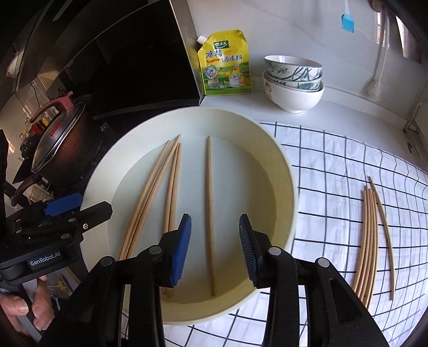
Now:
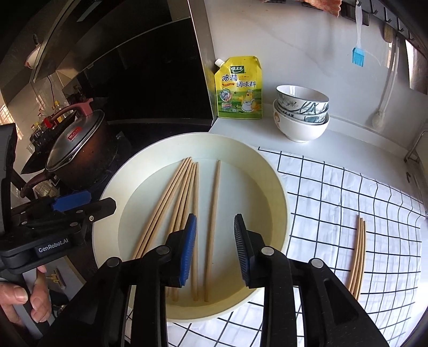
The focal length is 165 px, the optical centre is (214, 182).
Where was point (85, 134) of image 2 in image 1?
[66, 127]
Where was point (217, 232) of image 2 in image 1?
[214, 214]
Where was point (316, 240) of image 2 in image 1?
[325, 215]
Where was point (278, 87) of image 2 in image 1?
[266, 57]
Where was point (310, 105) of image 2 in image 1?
[303, 70]
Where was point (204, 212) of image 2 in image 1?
[199, 194]
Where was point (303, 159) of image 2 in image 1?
[301, 129]
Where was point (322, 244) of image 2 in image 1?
[332, 218]
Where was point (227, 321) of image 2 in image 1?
[235, 315]
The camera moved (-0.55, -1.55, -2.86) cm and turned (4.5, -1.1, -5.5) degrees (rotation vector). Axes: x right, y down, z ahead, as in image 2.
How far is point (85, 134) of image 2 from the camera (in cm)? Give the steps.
In image 1: (66, 127)
Lens distortion: too large to triangulate
Depth ≈ 23.2 cm
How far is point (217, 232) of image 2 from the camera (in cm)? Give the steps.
In image 1: (214, 214)
Lens distortion: small
With the camera's turn undone = (214, 214) rotated by (-4.5, 1.1, 5.5) degrees = (213, 228)
Parallax in x = 213 − 217 = -4 px, too small to triangulate
Depth ≈ 23.2 cm
